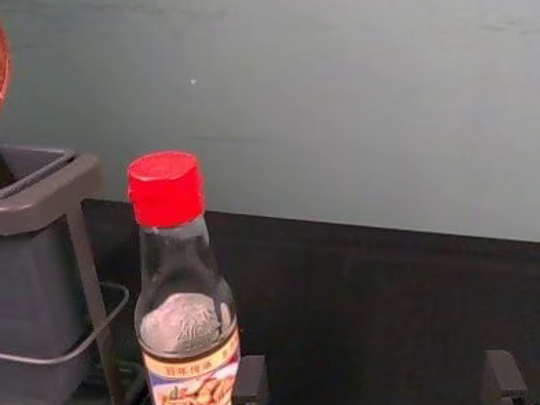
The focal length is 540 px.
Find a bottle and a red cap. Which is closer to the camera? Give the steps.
Bottle: pixel (184, 310), depth ≈ 25.1 cm
Red cap: pixel (166, 197), depth ≈ 22.6 cm
Comparison: 22.6 < 25.1
Closer: red cap
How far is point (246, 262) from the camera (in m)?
0.469
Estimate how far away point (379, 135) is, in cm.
81.9
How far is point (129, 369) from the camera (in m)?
0.347
